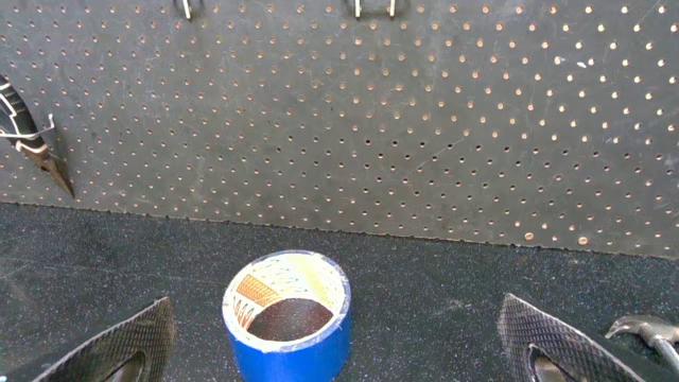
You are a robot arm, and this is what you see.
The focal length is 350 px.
the hammer fingertip range = 29.5 cm
tool-frame move to the tape roll = 4.6 cm left, 14.9 cm down, 14.3 cm forward
fingertip-to-black perforated pegboard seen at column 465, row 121 distance = 25.9 cm
